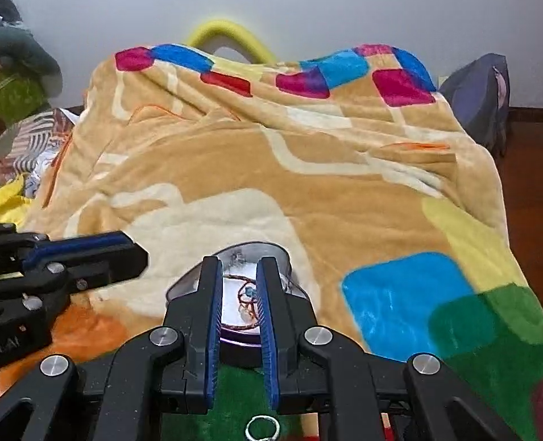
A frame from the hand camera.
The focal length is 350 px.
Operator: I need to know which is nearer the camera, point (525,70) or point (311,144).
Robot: Point (311,144).
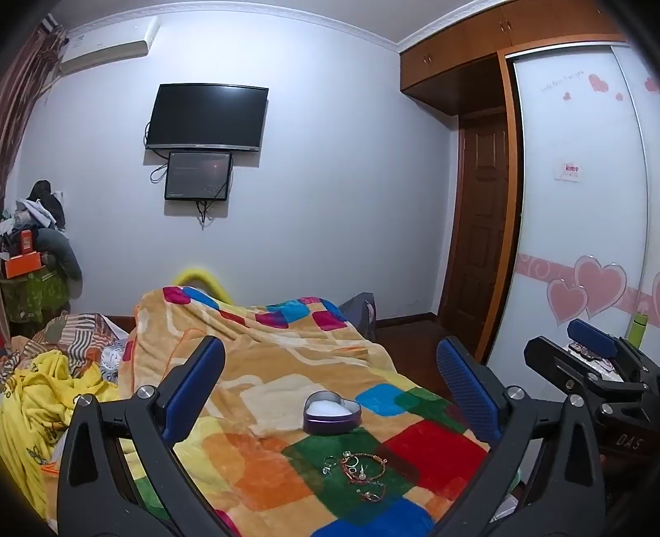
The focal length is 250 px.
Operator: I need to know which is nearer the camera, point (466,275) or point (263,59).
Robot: Point (263,59).
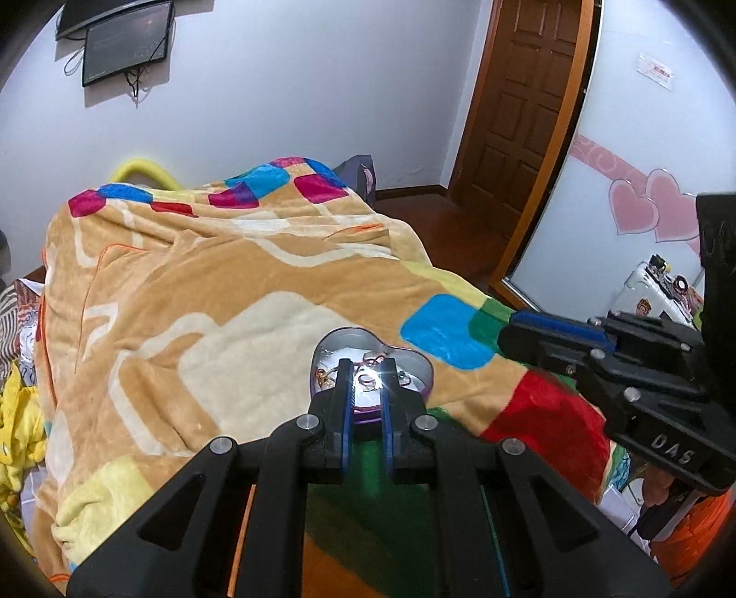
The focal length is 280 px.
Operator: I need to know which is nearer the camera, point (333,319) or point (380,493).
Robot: Point (380,493).
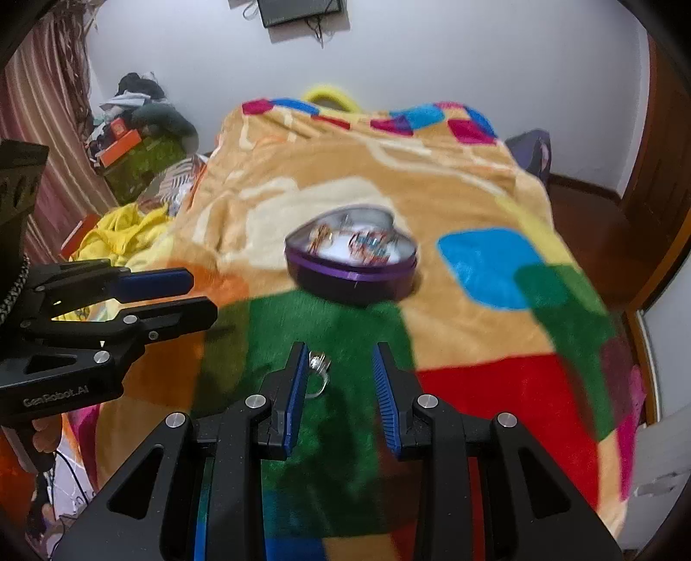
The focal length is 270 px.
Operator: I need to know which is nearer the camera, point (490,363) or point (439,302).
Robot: Point (490,363).
